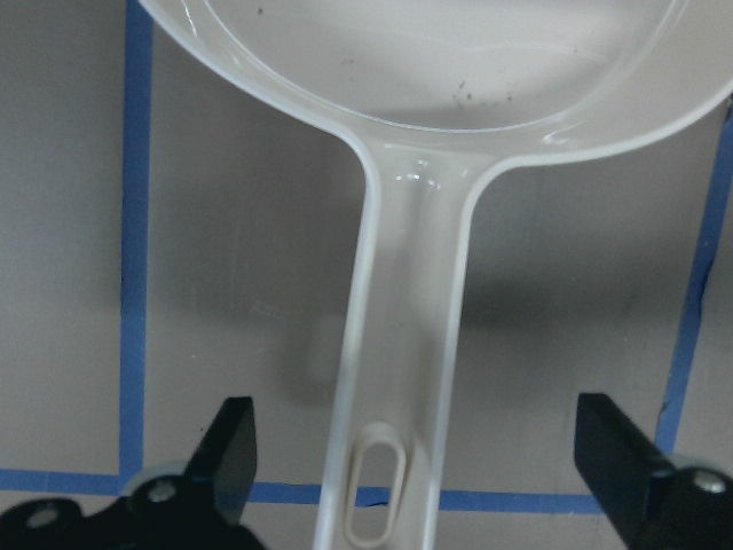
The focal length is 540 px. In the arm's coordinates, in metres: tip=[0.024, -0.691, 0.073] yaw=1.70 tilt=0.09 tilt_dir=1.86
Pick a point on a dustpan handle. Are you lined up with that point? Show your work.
Dustpan handle: pixel (401, 345)
Spot straight below the gripper: (414, 403)
Gap right in the image: about -0.004 m
Gap up in the image: about 0.020 m
Image right, in the arm's axes = (cos(yaw), sin(yaw)) = (cos(1.70), sin(1.70)) = (-0.129, 0.992)
Image up, in the arm's axes = (-sin(yaw), cos(yaw)) = (-0.992, -0.129)
Move = gap right * image right + gap up * image up = -0.004 * (-0.129, 0.992) + 0.020 * (-0.992, -0.129) = (-0.019, -0.007) m
Target = tip + move = (0.024, -0.691) + (-0.019, -0.007) = (0.005, -0.698) m
Length of the move = sqrt((-0.019)^2 + (-0.007)^2) = 0.02025 m
Lined up (within 0.02 m)? 0.02025 >= 0.02, so no
